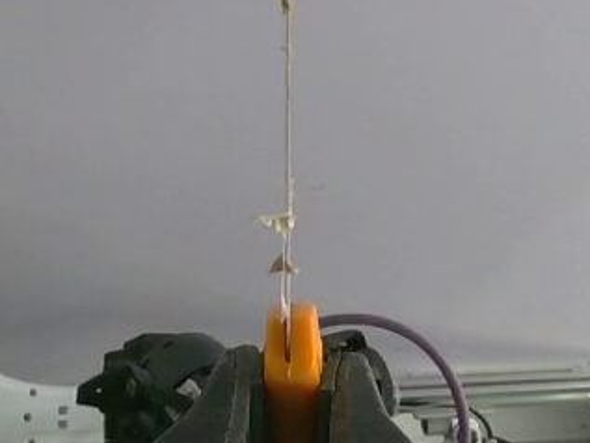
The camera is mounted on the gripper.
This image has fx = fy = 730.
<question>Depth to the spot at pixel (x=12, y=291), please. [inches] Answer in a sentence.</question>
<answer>Seen from the camera, the spot at pixel (x=12, y=291) lies at a depth of 31.2 inches.</answer>
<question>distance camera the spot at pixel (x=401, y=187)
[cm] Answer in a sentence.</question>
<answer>The camera sees the spot at pixel (x=401, y=187) at a depth of 77.1 centimetres.</answer>
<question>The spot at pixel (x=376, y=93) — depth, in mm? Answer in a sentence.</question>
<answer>From the lens, the spot at pixel (x=376, y=93) is about 717 millimetres away.</answer>
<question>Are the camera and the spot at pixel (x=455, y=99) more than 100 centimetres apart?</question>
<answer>nope</answer>
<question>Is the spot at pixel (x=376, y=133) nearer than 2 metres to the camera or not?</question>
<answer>yep</answer>
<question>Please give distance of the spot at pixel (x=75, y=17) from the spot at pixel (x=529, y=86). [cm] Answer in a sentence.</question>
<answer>The distance separating the spot at pixel (x=75, y=17) and the spot at pixel (x=529, y=86) is roughly 43.2 centimetres.</answer>
